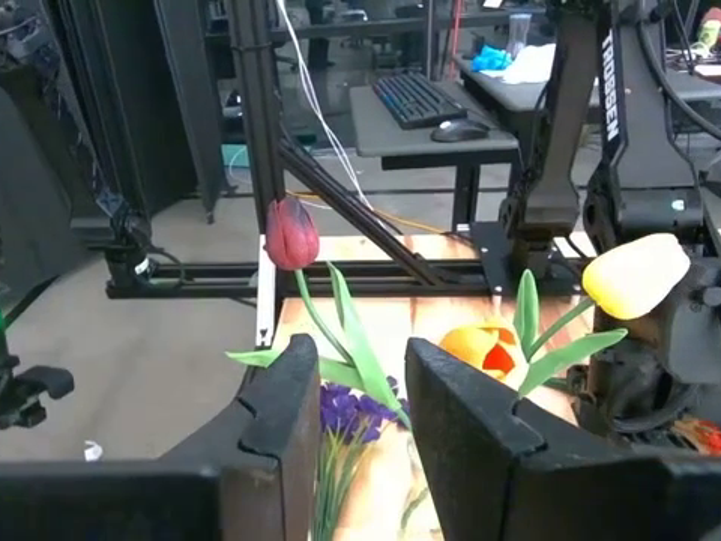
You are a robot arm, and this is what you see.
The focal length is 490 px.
farther from viewpoint point column 564, row 190 vs point column 401, row 39 - Point column 401, row 39.
depth of point column 17, row 51 - 452 millimeters.
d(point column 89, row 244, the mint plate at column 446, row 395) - Not in the image.
pixel of the maroon tulip - column 290, row 233
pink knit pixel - Not in frame.
